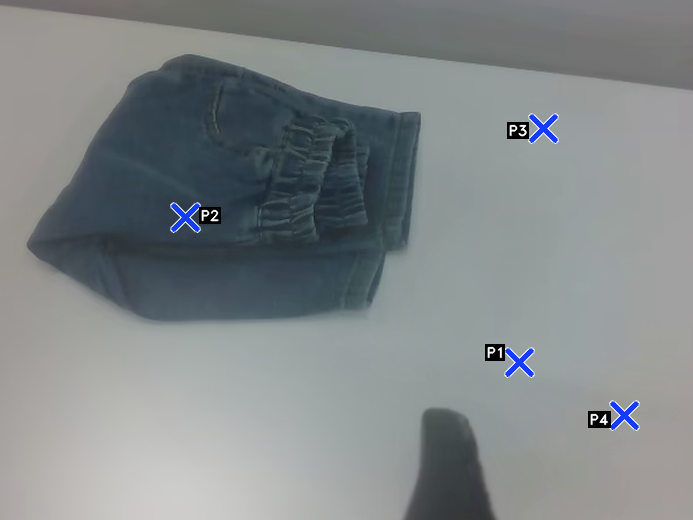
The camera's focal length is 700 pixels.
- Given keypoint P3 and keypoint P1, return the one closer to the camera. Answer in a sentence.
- Keypoint P1 is in front.
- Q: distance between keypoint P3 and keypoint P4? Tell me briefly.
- Just about 30.3 cm.
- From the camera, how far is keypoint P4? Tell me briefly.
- 49.0 cm or so.
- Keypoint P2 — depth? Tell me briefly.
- Close to 54.8 cm.
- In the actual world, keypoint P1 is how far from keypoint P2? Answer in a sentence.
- That's roughly 27.7 cm.
